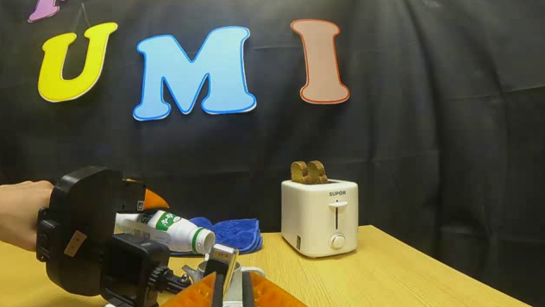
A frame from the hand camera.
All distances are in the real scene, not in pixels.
- how far is it the spot at (367, 277) to the spot at (447, 90)
- ~643 millimetres
- Which sits in front relative to the camera, the spot at (348, 134) or the spot at (345, 191)?
- The spot at (345, 191)
- How much deeper does the spot at (263, 176) sit in the image than the spot at (429, 282)?
- ~431 millimetres
- Which is nearer to the camera, would you say: the spot at (367, 277) or the spot at (21, 84)?
- The spot at (367, 277)
- For this image, determine the depth of the spot at (447, 90).
- ~689 millimetres
- how far the spot at (429, 282) from the spot at (21, 84)
- ~1287 millimetres
- How far is the spot at (263, 176) from the spot at (348, 134)?
- ~291 millimetres
